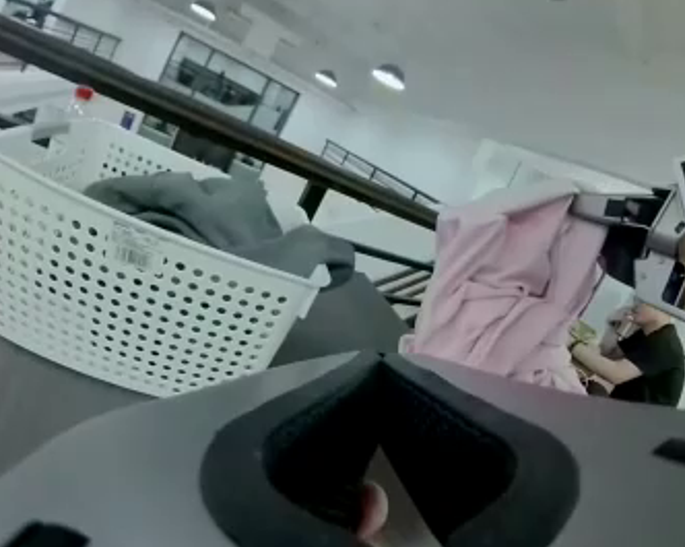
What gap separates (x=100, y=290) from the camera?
0.841 ft

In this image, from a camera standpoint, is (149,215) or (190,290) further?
(149,215)

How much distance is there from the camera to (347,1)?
3.601 metres

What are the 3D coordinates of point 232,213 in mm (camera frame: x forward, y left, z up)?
(358, 131, 67)

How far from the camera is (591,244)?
28.7 centimetres

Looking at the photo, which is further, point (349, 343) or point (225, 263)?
point (349, 343)

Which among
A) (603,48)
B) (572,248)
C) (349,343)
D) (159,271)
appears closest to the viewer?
(159,271)

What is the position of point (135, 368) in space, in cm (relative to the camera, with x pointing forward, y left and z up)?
(31.1, 21.8, -10.8)

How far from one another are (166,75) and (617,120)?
7390 millimetres

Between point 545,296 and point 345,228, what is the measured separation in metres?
2.378

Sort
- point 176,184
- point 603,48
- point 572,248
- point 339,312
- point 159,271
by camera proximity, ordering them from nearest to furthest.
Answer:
point 159,271 → point 572,248 → point 176,184 → point 339,312 → point 603,48

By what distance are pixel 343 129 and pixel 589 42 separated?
455.6 centimetres

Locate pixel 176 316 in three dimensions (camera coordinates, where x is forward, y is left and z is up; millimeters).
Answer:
(287, 156, -45)

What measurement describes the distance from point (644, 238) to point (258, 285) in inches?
14.52

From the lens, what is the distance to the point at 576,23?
2080mm

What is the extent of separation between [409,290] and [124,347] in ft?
10.876

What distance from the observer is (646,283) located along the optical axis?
0.720ft

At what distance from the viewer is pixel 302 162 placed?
844 mm

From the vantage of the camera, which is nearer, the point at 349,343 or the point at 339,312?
the point at 349,343

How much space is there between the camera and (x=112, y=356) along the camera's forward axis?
0.297 metres

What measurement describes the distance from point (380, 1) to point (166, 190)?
4.812 meters

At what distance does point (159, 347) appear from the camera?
11.91 inches

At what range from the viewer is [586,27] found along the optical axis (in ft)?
6.713
